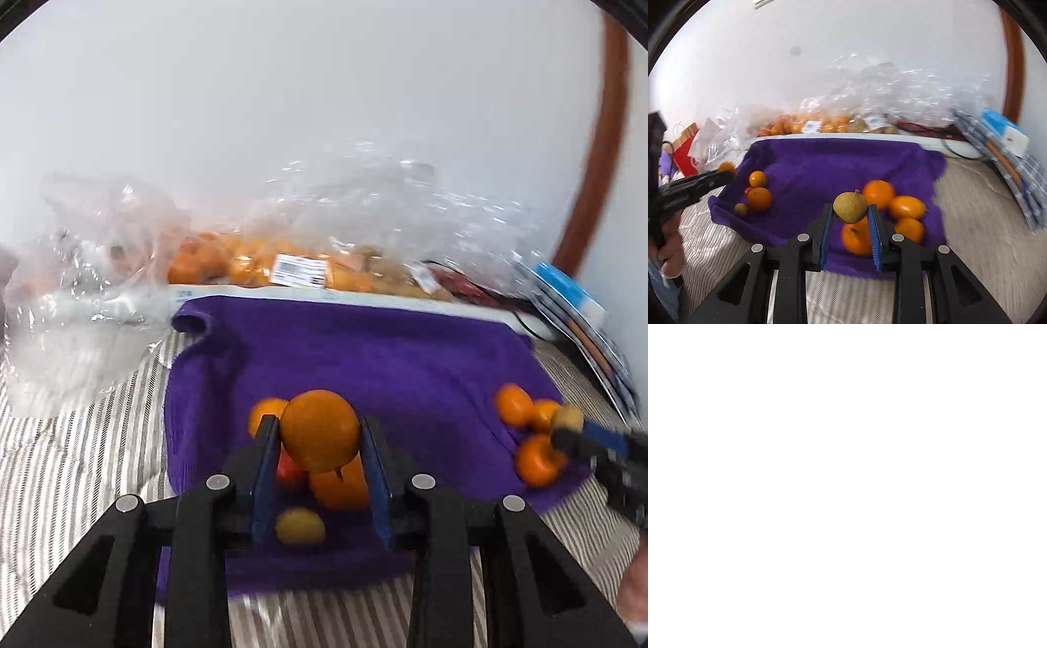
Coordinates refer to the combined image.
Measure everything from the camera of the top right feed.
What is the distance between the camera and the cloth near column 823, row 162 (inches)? 11 in.
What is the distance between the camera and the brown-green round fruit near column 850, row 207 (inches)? 4 in.
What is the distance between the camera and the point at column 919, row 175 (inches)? 8 in.
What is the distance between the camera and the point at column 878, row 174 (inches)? 9 in.
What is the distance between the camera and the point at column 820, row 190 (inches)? 9 in.
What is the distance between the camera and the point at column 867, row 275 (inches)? 5 in.
